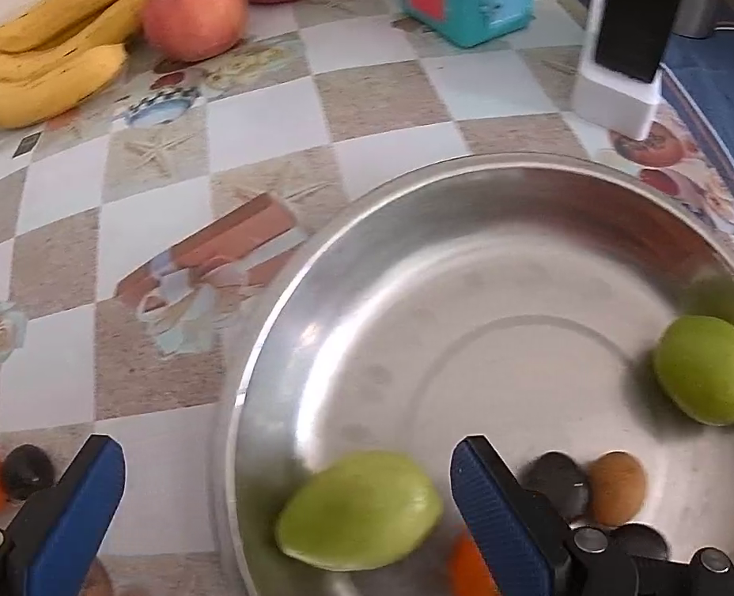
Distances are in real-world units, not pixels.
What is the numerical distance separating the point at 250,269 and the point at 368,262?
0.188 ft

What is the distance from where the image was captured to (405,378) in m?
0.187

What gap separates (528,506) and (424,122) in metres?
0.207

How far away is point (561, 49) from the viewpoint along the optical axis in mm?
272

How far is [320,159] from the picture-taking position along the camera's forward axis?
0.237 m

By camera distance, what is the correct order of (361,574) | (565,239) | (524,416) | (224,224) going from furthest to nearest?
(224,224) → (565,239) → (524,416) → (361,574)

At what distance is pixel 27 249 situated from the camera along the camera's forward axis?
0.756 ft

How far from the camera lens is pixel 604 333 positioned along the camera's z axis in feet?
0.617

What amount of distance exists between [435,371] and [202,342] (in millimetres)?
99

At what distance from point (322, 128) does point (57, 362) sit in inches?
7.17

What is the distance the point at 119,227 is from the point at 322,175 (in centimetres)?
11.0

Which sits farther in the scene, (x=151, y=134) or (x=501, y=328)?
(x=151, y=134)

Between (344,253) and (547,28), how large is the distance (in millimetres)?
240

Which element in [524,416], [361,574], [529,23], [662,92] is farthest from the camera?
[529,23]

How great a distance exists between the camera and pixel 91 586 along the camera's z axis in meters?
0.153

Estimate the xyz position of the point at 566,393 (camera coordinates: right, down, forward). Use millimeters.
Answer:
(81, 37, 180)

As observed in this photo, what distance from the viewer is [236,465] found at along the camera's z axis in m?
0.148

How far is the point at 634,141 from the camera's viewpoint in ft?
0.770

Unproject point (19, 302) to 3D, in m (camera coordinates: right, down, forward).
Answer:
(-0.189, 0.001, 0.216)

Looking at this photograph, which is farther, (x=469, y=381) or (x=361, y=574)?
(x=469, y=381)

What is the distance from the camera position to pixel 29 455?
16.4 cm

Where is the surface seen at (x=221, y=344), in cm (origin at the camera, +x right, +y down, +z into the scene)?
(-6.1, 2.0, 19.8)
